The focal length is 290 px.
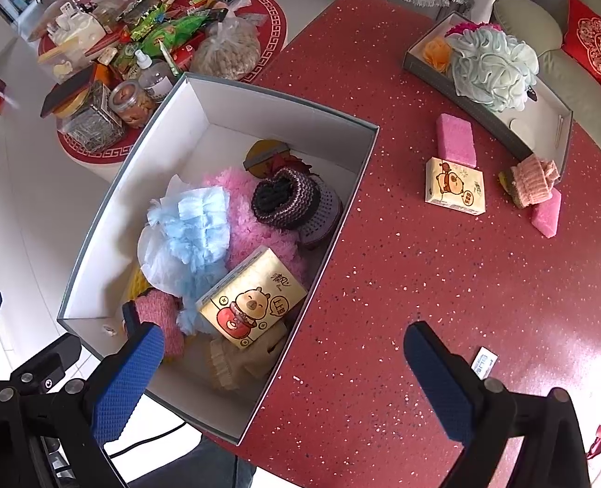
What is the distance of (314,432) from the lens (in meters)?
0.268

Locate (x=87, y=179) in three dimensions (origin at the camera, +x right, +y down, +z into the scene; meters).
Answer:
(-0.899, -0.274, 0.947)

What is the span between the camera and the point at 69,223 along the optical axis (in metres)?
0.916

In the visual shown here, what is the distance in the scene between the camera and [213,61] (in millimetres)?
503

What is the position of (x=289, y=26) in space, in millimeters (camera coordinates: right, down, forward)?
(-20, -591, 616)

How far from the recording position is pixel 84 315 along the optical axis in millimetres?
231

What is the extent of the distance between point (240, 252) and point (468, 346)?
27.6cm

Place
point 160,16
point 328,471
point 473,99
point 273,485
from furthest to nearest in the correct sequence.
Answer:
point 273,485
point 160,16
point 473,99
point 328,471

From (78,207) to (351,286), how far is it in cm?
117.7

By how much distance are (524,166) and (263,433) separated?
0.451 m

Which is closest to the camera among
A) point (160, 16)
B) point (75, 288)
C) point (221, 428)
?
point (221, 428)

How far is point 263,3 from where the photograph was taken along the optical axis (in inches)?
25.27

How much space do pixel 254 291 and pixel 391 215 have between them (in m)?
0.180

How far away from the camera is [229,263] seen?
0.769 ft

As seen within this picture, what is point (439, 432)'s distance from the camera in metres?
0.260

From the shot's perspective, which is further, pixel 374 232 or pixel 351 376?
pixel 374 232

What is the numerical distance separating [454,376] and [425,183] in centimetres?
28.6

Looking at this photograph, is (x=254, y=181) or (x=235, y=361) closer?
(x=235, y=361)

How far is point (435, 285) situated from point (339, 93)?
0.886 ft

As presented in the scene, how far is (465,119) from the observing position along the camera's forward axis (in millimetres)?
333

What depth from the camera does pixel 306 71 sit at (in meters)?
0.353

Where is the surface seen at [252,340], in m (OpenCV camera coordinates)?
(-0.039, 0.079, 0.223)

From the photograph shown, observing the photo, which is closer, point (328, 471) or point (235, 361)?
point (235, 361)
